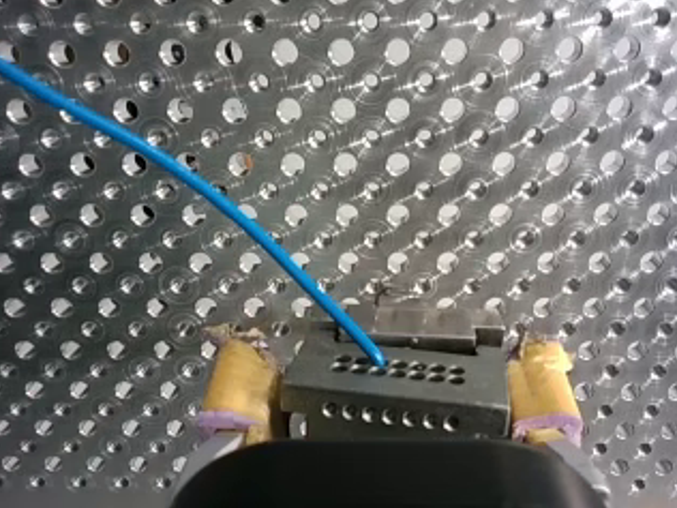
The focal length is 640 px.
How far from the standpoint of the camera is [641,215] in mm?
249

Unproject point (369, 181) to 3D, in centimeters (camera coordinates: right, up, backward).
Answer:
(1.2, 2.8, -25.0)

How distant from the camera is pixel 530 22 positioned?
8.91 inches

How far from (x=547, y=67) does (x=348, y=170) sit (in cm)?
8.2

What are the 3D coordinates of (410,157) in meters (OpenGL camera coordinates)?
(0.027, 0.037, -0.246)

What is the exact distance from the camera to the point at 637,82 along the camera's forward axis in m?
0.232

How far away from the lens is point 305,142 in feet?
0.809

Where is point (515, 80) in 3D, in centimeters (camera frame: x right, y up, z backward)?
(6.4, 6.3, -23.4)

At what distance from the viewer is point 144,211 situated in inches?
10.31

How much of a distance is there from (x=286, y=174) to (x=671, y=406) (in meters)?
0.197

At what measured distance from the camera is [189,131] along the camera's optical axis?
0.248 metres

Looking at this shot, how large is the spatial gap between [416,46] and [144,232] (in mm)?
128

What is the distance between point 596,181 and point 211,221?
0.152m

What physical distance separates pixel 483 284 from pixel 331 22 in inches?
4.61

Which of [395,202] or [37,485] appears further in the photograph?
[37,485]

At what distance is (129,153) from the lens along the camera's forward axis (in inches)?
9.95

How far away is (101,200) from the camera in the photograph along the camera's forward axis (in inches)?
10.25

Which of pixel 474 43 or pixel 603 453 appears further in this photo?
pixel 603 453

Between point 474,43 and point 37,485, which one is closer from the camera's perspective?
point 474,43

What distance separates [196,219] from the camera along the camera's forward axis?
0.260 m

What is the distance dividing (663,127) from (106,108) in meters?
0.208
